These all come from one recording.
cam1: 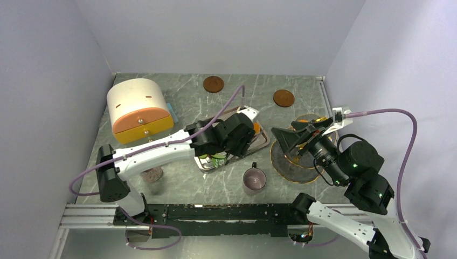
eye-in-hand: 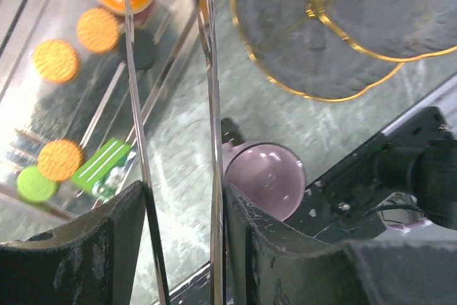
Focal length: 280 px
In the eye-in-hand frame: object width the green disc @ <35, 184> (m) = 0.046
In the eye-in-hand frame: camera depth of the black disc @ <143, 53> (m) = 0.322
